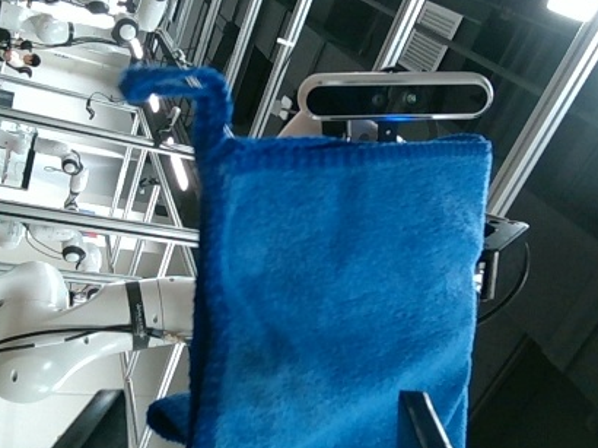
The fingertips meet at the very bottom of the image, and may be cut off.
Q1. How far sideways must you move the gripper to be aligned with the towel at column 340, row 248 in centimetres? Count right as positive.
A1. 2.3

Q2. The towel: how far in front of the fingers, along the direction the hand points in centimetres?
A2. 1.5

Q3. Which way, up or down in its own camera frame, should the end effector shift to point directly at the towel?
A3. up

